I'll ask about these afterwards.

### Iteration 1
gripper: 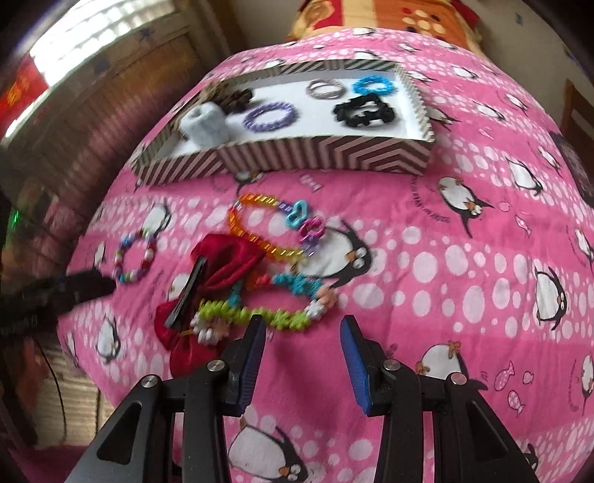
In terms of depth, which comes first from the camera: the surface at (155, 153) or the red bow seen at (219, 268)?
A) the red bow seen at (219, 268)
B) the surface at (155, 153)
A


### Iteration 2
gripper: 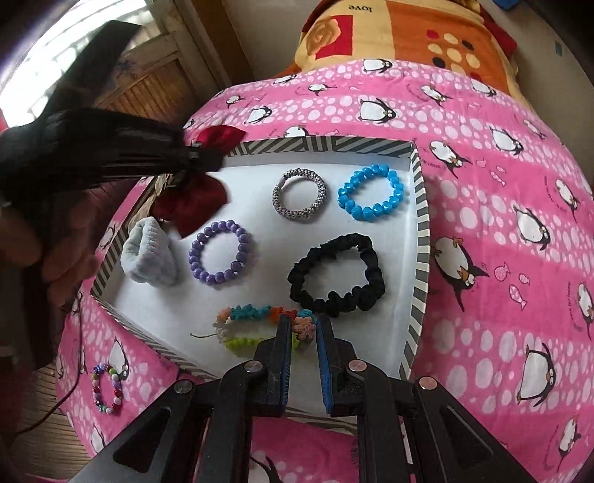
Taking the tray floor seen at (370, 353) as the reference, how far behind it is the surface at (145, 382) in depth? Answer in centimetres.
3 cm


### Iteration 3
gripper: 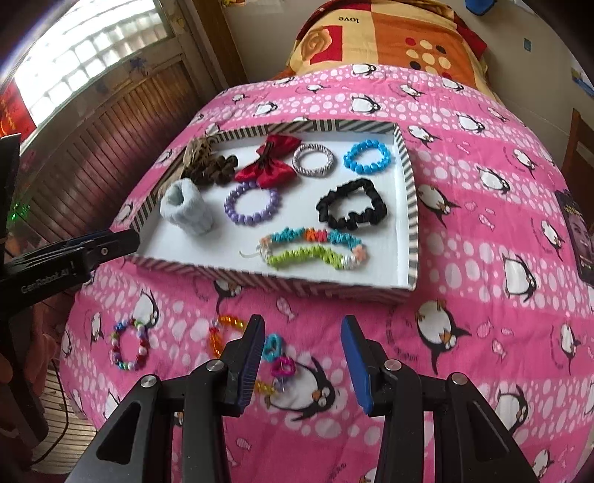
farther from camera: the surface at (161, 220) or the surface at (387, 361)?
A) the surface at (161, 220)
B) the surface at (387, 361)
A

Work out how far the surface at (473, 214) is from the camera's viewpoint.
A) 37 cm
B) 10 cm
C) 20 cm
C


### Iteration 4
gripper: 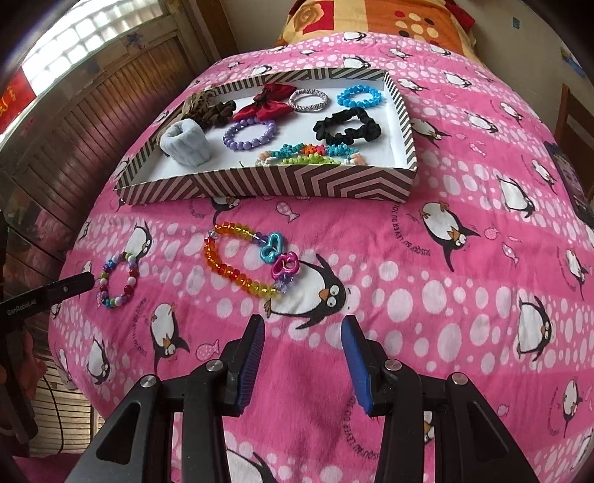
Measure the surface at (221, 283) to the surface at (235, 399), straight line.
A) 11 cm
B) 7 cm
A

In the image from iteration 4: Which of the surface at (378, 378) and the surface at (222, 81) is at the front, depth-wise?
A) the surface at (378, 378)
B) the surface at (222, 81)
A

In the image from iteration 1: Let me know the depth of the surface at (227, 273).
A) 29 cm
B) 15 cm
B

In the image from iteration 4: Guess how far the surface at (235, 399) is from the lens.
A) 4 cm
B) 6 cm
B

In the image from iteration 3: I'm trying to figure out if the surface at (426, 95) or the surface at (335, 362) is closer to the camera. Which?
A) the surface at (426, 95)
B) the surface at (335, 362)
B

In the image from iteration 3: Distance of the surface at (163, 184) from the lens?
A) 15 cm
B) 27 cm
B

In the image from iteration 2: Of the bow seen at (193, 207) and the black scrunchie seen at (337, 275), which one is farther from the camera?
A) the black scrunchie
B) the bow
A

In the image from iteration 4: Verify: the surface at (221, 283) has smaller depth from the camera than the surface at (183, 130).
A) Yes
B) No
A

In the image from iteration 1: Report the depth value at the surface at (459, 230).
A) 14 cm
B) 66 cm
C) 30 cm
A

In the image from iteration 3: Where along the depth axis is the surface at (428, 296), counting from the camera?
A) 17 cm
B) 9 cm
A

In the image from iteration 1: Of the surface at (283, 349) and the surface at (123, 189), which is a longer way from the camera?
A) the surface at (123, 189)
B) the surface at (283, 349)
A

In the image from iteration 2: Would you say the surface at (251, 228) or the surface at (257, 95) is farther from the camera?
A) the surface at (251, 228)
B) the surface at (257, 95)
B

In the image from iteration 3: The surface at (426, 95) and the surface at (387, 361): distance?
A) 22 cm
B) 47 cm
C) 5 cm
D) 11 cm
B

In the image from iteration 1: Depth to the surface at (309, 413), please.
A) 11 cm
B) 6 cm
A

